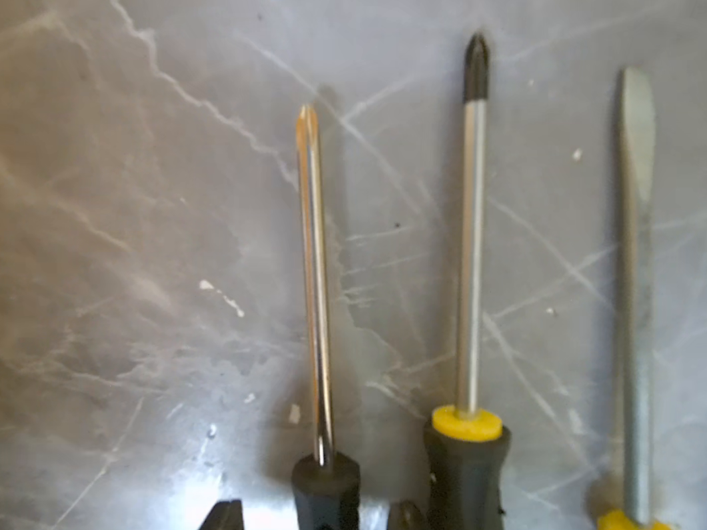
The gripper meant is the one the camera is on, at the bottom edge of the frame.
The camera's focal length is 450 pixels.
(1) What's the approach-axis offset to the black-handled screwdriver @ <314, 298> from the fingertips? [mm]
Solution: 27mm
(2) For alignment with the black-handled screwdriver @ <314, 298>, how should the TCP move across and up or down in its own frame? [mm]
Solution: 3mm right, 36mm up
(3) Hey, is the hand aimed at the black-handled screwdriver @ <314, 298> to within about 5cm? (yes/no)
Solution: yes
